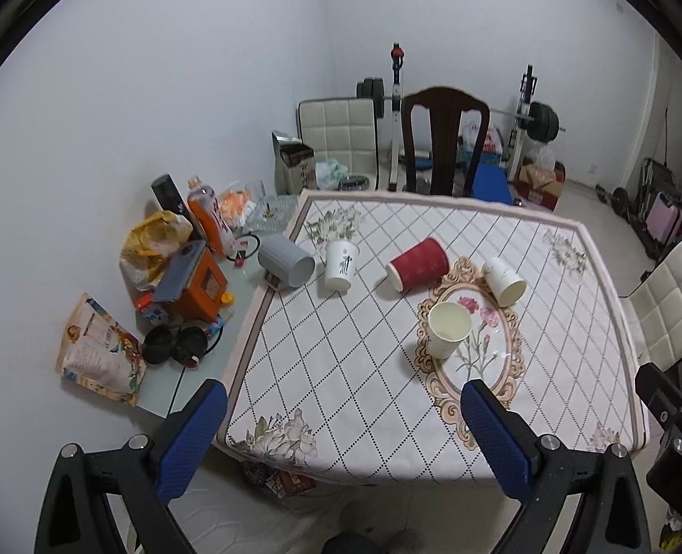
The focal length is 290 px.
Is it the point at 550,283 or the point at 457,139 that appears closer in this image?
the point at 550,283

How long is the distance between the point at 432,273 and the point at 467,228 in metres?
0.24

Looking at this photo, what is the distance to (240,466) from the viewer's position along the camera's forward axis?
586mm

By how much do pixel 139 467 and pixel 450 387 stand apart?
46.9cm

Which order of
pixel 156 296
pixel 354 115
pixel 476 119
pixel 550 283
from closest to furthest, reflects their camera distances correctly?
pixel 156 296, pixel 550 283, pixel 354 115, pixel 476 119

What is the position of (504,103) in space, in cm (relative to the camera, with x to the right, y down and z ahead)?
(133.3, -146.1, 176.5)

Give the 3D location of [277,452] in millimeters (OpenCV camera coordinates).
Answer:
(-101, 277, 386)

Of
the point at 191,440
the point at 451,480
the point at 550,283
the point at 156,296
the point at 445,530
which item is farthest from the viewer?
the point at 445,530

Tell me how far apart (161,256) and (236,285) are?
190mm

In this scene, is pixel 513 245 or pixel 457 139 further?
pixel 457 139

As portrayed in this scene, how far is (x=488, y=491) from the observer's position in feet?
2.55

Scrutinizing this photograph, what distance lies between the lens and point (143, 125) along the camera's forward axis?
1.552 ft

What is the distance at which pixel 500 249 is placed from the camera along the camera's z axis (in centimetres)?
62.4

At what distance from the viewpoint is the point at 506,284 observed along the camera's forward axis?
480mm

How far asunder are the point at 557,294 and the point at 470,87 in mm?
2063

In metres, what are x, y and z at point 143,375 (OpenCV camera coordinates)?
(-0.437, 0.207, 0.494)

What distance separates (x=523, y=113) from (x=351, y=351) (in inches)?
86.83

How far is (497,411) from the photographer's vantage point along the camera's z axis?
0.08 m

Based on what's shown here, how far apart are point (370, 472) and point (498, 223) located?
0.67m

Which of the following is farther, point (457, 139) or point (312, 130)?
point (312, 130)

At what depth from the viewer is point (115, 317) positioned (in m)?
0.47

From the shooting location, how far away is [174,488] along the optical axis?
0.06 m

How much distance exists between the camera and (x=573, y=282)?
1.760ft
